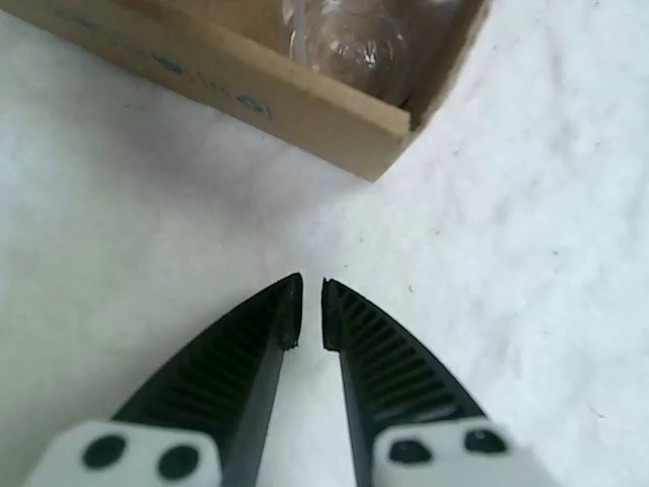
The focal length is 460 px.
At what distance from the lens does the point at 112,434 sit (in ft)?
0.247

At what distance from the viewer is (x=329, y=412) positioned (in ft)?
0.441

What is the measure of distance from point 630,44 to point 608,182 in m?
0.047

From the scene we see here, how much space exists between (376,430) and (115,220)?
0.101m

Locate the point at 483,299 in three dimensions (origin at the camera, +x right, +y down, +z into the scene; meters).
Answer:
(0.049, 0.018, 0.138)

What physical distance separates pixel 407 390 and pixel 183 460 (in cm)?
4.4

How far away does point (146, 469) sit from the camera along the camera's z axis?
0.069m

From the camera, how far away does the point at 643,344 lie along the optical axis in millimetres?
136

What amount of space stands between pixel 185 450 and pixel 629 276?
13.3 centimetres

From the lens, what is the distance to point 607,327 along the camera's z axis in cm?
13.7

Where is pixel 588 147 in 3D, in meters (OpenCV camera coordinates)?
(0.083, -0.028, 0.142)

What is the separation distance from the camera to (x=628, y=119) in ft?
0.471

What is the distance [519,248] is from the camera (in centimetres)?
13.9

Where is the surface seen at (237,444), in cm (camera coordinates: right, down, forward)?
(-1.4, 3.6, 8.1)

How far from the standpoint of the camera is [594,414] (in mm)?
134

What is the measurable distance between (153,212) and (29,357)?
0.182 feet

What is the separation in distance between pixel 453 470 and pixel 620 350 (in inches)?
3.69

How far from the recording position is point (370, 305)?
0.396 feet
